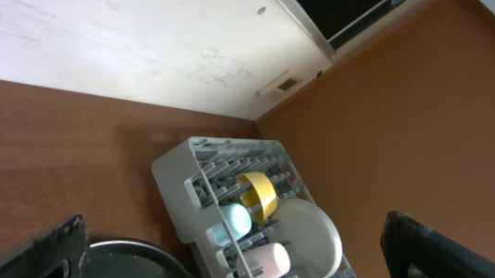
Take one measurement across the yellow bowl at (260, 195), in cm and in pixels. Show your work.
Real size ≈ 10.6 cm
Edges: (244, 173), (270, 214)
Apparent size = √((270 - 244)² + (214 - 173)²) = 49 px
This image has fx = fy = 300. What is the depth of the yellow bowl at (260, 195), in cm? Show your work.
Depth = focal length × real size / apparent size = 300 × 10.6 / 49 = 64.9 cm
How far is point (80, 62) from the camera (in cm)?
49.8
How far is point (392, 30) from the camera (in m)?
0.99
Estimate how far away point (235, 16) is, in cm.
57.8
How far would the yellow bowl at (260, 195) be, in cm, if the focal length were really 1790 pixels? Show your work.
Depth = focal length × real size / apparent size = 1790 × 10.6 / 49 = 387.2 cm
